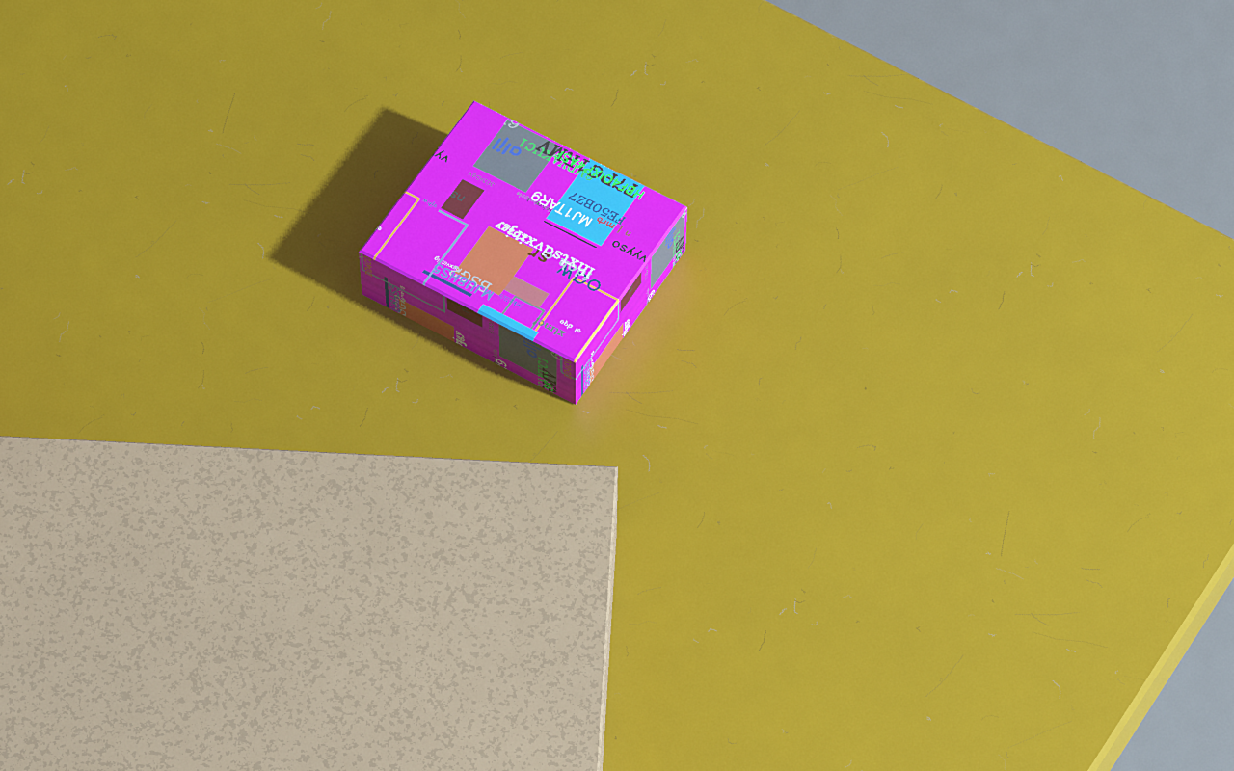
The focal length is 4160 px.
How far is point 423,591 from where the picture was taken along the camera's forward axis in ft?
4.358

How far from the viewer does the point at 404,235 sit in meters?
1.421

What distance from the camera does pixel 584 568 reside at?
1333 millimetres

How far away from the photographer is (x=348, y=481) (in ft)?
4.427

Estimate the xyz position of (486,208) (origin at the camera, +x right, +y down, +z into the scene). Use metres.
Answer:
(-0.045, -0.061, 1.427)

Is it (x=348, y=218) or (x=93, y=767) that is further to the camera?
(x=348, y=218)

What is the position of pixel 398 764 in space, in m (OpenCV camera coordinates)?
(-0.068, 0.118, 1.296)

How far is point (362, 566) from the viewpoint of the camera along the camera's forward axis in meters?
1.333

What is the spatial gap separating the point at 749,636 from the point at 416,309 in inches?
6.53

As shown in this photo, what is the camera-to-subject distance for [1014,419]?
1.418 m

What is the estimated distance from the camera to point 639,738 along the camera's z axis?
1.352 m

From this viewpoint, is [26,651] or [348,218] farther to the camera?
[348,218]

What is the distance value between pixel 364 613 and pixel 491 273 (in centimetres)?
14.7

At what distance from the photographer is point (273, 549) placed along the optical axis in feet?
4.382

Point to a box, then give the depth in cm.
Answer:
(523, 252), 141.8 cm

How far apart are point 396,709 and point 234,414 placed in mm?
156

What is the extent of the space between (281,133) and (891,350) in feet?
0.759

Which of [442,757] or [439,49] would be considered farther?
[439,49]
